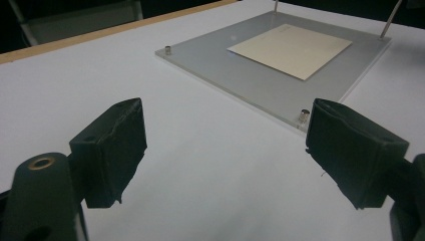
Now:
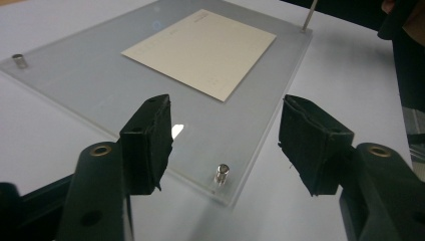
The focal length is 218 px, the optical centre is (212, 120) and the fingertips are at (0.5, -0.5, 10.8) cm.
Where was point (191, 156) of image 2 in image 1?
[281, 106]
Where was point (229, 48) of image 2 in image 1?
[308, 49]
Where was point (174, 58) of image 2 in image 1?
[265, 53]
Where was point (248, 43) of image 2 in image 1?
[324, 46]
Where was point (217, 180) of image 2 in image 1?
[300, 121]
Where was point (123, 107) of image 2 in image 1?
[231, 78]
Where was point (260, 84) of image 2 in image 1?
[334, 73]
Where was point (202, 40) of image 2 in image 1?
[286, 43]
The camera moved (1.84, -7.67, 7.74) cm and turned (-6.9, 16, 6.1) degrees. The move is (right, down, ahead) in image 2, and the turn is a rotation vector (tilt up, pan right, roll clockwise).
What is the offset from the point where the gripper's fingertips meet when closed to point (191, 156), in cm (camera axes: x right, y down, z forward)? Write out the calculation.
Same point in image 1: (281, 106)
Lens distortion: small
Without the rotation = (281, 106) rotated by (6.9, -16, -6.1) degrees = (215, 77)
Shift in y = 77 - 156 = -79 px
Pixels from centre = 77 - 120 = -43 px
Depth = (focal length * move down - pixels from centre * move ahead) / shift = (218 * (-7.67) - (-43) * 7.74) / (-79) = (-1672.06 - (-332.82)) / (-79) = -1339.24 / (-79) = 17.0 cm
Right of the camera = (x - centre x) * depth / focal length = (191 - 212) * 17.0 / 218 = -1.6 cm
Down from the camera = (y - centre y) * depth / focal length = (156 - 120) * 17.0 / 218 = 2.8 cm
Offset = (right, down, depth) - fingertips = (-1.6, 2.8, 17.0) - (0.5, -0.5, 10.8) = (-2.1, 3.3, 6.2) cm
If I closed now, would that point be between the fingertips? no
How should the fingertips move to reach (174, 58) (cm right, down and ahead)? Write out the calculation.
Same point in image 1: (265, 53)
Lens distortion: small
Without the rotation = (265, 53) rotated by (6.9, -16, -6.1) degrees = (195, 23)
Shift in y = 23 - 58 = -35 px
Pixels from centre = 23 - 120 = -97 px
Depth = (focal length * move down - pixels from centre * move ahead) / shift = (218 * (-7.67) - (-97) * 7.74) / (-35) = (-1672.06 - (-750.78)) / (-35) = -921.28 / (-35) = 26.3 cm
Right of the camera = (x - centre x) * depth / focal length = (174 - 212) * 26.3 / 218 = -4.6 cm
Down from the camera = (y - centre y) * depth / focal length = (58 - 120) * 26.3 / 218 = -7.5 cm
Offset = (right, down, depth) - fingertips = (-4.6, -7.5, 26.3) - (0.5, -0.5, 10.8) = (-5.1, -7.0, 15.5) cm
If I closed now, would that point be between the fingertips? no
